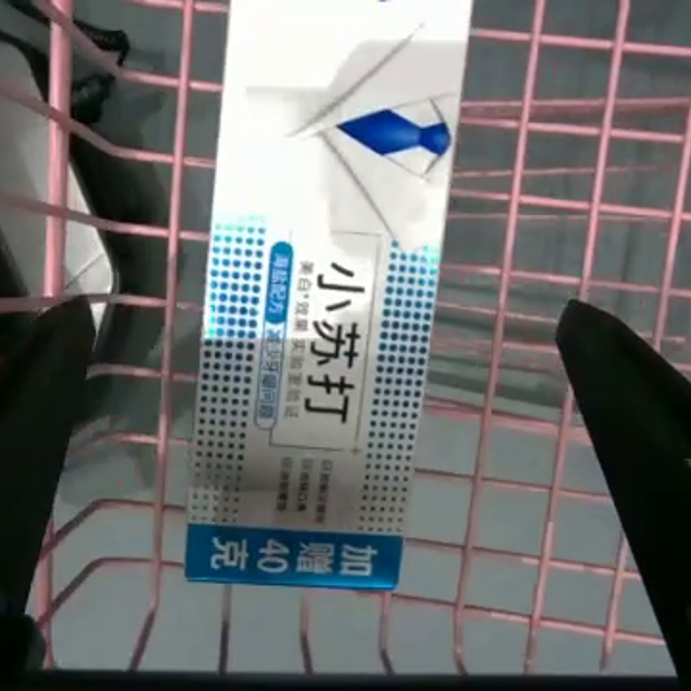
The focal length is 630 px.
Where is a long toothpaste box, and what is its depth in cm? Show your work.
Position in the image: (342, 66)
Endpoints: (206, 279), (435, 299)
Span in pixels = sqrt((435 - 206)^2 + (299 - 279)^2) = 230 px
Actual span ≈ 6.2 cm
Depth = focal length * actual span / span in pixels = 630 * 6.2 / 230 = 17.0 cm
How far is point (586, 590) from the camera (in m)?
0.81
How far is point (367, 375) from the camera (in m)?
0.17
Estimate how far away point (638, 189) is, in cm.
74.3
